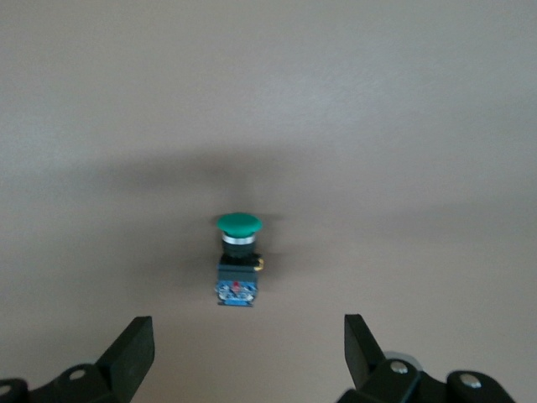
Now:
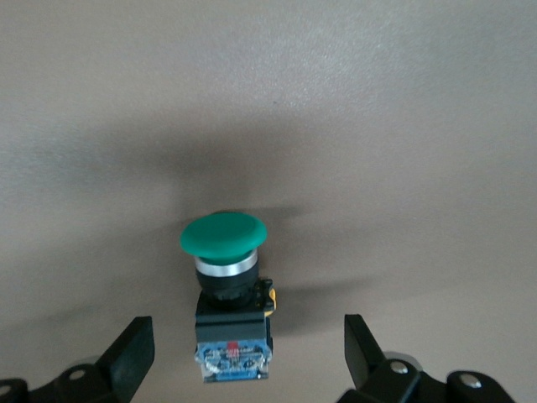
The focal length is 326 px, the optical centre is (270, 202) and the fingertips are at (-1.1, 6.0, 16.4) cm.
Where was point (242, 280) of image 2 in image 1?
[246, 248]
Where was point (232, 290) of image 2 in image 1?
[240, 252]
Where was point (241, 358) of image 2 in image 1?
[239, 292]
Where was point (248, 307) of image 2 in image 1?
[247, 263]
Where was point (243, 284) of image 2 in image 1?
[246, 250]
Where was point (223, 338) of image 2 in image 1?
[231, 279]
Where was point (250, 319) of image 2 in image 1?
[247, 270]
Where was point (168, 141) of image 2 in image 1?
[204, 165]
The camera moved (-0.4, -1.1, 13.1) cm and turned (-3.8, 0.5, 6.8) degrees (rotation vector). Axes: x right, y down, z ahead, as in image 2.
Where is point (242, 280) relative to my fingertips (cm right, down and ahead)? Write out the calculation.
Match in image 1: (246, 248)
Lens distortion: small
Without the rotation = (246, 248) rotated by (3.8, -0.5, -6.8) degrees = (248, 229)
Parallax in y = 229 − 280 = -51 px
Pixels from centre = 229 − 202 = 27 px
Depth = (focal length × move down − pixels from centre × move ahead) ÷ parallax = (326 × (-1.1) − 27 × 13.1) ÷ (-51) = (-358.6 − 353.7) ÷ (-51) = -712.3 ÷ (-51) = 14.0 cm
Right of the camera = (x − centre x) × depth ÷ focal length = (242 − 270) × 14.0 ÷ 326 = -1.2 cm
Down from the camera = (y − centre y) × depth ÷ focal length = (280 − 202) × 14.0 ÷ 326 = 3.3 cm
From the fingertips = (right, down, depth) − fingertips = (-1.2, 3.3, 14.0) − (-1.1, 6.0, 16.4) = (-0.1, -2.7, -2.4) cm
Would the fingertips close on that exact spot? no
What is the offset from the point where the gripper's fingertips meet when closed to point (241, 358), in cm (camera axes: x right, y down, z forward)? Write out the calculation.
Match in image 1: (239, 292)
Lens distortion: small
Without the rotation = (239, 292) rotated by (3.8, -0.5, -6.8) degrees = (246, 272)
Parallax in y = 272 − 358 = -86 px
Pixels from centre = 272 − 202 = 70 px
Depth = (focal length × move down − pixels from centre × move ahead) ÷ parallax = (326 × (-1.1) − 70 × 13.1) ÷ (-86) = (-358.6 − 917) ÷ (-86) = -1275.6 ÷ (-86) = 14.8 cm
Right of the camera = (x − centre x) × depth ÷ focal length = (241 − 270) × 14.8 ÷ 326 = -1.3 cm
Down from the camera = (y − centre y) × depth ÷ focal length = (358 − 202) × 14.8 ÷ 326 = 7.1 cm
From the fingertips = (right, down, depth) − fingertips = (-1.3, 7.1, 14.8) − (-1.1, 6.0, 16.4) = (-0.2, 1.1, -1.6) cm
Would the fingertips close on that exact spot? yes
